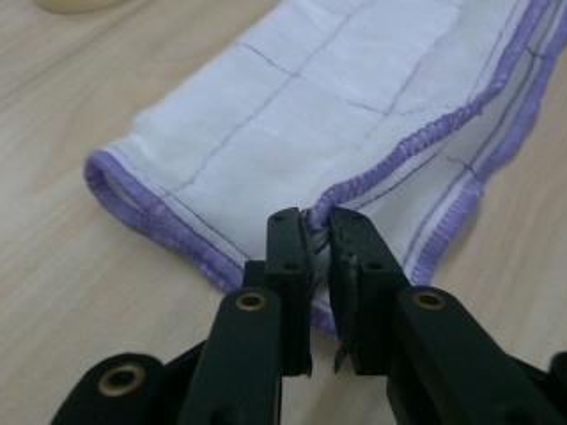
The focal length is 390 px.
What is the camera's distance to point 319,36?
0.19m

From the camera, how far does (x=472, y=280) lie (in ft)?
0.42

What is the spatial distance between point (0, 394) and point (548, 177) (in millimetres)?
204

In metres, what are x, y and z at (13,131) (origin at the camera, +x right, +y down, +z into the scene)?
(-0.121, -0.036, 0.171)

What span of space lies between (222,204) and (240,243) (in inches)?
0.72

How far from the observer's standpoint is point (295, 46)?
18.6cm

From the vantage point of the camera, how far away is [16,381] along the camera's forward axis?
11.5 cm

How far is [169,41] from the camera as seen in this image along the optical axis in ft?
0.67

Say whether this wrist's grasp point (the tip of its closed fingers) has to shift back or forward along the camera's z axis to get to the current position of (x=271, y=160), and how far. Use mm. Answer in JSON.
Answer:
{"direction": "forward", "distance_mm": 34}

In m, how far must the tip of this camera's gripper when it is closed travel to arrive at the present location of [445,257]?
0.04

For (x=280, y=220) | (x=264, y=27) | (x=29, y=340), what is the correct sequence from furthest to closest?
(x=264, y=27), (x=29, y=340), (x=280, y=220)

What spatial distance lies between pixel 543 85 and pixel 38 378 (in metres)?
0.23

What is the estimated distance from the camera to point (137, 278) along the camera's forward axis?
0.13 meters

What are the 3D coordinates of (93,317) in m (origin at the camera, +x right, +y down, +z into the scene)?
(-0.062, 0.034, 0.125)

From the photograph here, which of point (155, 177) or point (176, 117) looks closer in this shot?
point (155, 177)

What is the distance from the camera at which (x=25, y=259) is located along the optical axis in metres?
0.14

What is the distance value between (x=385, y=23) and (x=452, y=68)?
0.139 feet

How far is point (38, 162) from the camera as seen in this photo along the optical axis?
0.16 metres

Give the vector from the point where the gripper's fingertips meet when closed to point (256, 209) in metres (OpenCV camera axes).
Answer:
(-0.019, -0.008, 0.016)

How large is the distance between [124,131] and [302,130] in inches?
3.07

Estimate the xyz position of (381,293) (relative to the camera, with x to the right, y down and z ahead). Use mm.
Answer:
(19, 16, 74)

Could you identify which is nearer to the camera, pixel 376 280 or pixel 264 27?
pixel 376 280

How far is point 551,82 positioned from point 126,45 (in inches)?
8.39

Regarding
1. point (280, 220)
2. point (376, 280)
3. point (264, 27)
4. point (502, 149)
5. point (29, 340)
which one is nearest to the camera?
point (376, 280)

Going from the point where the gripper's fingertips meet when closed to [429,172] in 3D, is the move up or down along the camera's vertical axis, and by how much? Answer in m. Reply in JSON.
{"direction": "up", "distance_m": 0.022}

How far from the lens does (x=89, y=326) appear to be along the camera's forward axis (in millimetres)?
123

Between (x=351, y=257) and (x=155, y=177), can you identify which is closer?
(x=351, y=257)
